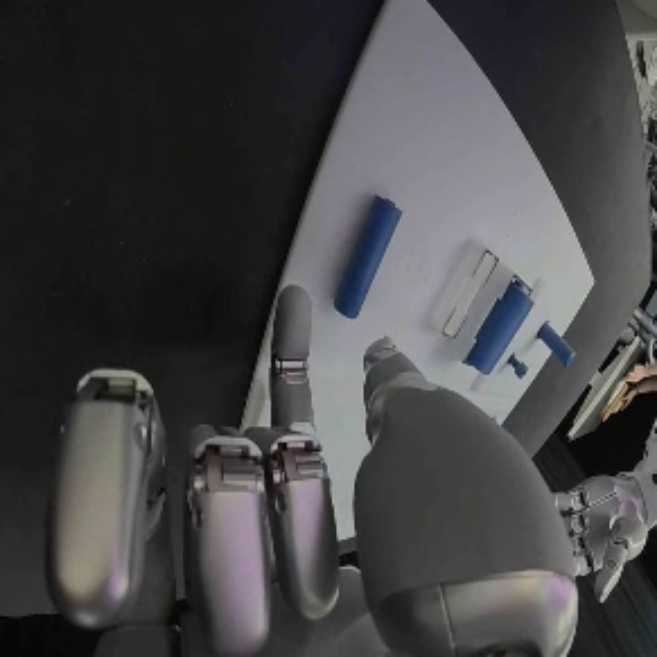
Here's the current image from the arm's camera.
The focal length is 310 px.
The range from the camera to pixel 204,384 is 158 mm.
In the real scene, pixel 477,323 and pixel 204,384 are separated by 186 mm, point to point.
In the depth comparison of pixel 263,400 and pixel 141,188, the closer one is pixel 141,188.
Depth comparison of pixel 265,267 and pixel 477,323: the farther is pixel 477,323.
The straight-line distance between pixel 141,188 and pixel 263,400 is 109 mm.
